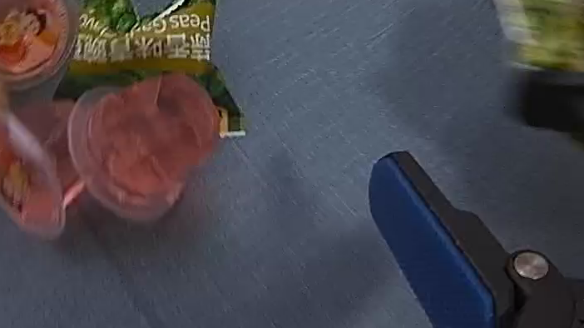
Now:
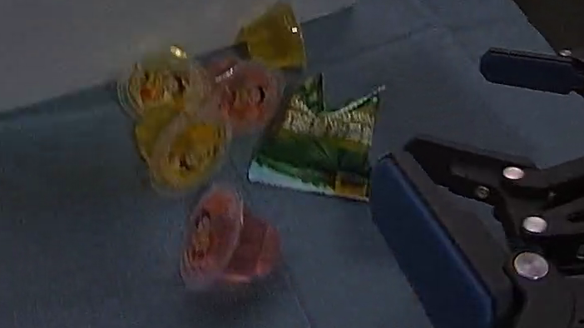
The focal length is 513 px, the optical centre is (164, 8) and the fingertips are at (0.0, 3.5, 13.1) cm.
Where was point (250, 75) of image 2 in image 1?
[14, 0]
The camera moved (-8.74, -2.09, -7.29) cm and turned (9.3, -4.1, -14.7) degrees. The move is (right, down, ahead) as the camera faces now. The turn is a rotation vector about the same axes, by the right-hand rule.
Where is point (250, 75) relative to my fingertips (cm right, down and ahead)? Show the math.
In image 1: (14, 0)
Lens distortion: small
Corrected for the turn = (14, 0) rotated by (-9.3, 4.1, 14.7) degrees = (48, 49)
Disparity in x = 48 - 250 = -202 px
Pixels from centre = 48 - 164 = -116 px
Depth = (focal length · move right - pixels from centre · move ahead) / disparity = (513 · (-8.74) - (-116) · (-7.29)) / (-202) = (-4483.62 - 845.64) / (-202) = -5329.26 / (-202) = 26.4 cm
Right of the camera = (x - centre x) · depth / focal length = (250 - 164) · 26.4 / 513 = 4.4 cm
Down from the camera = (y - centre y) · depth / focal length = (75 - 8) · 26.4 / 513 = 3.4 cm
From the fingertips = (right, down, depth) - fingertips = (4.4, 3.4, 26.4) - (0.0, 3.5, 13.1) = (4.4, -0.1, 13.3) cm
If I closed now, would that point be between the fingertips? no
